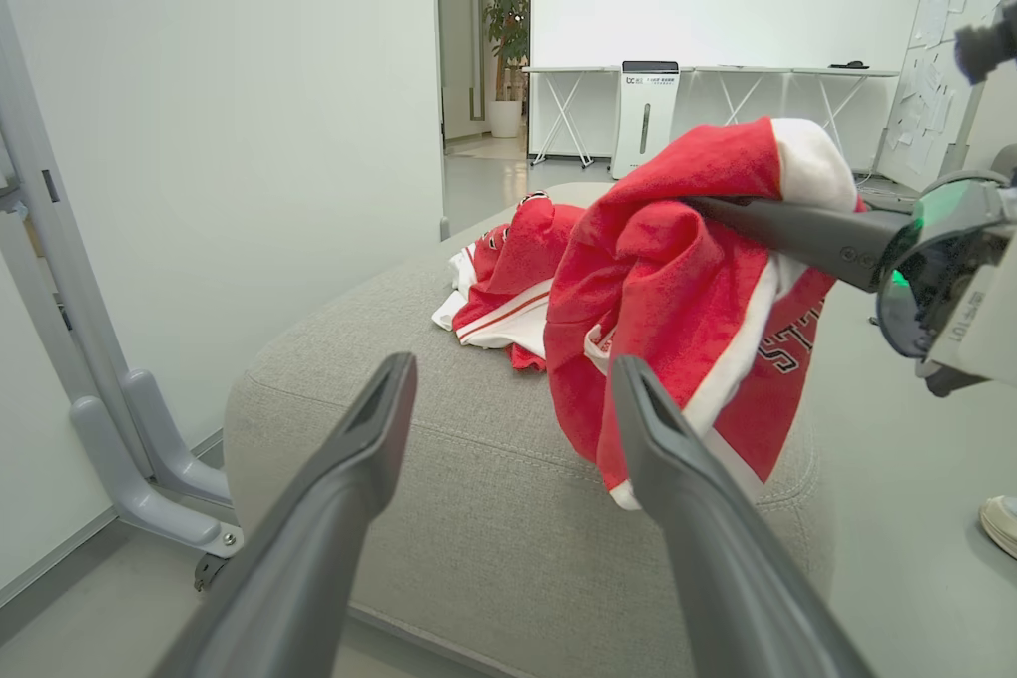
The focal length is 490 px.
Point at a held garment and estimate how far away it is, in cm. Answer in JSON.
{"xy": [680, 300], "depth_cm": 17.3}
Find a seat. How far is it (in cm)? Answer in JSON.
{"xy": [459, 480], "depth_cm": 35.4}
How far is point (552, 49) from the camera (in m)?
3.44
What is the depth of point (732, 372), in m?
0.16
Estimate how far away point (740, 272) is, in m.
0.17
